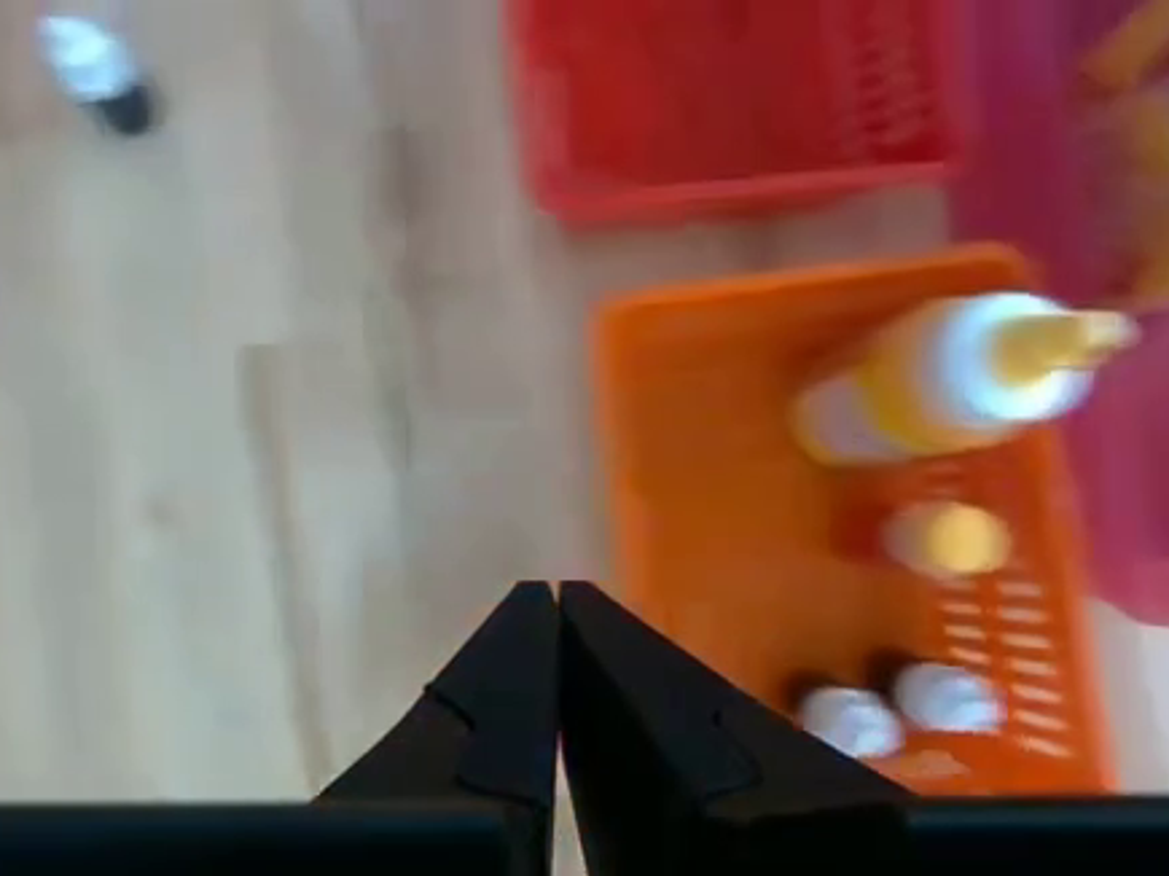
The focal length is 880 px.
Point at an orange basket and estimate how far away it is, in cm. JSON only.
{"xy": [855, 538], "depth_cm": 27.1}
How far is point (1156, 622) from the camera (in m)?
0.266
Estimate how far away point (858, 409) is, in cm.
21.9
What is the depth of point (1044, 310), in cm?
17.5
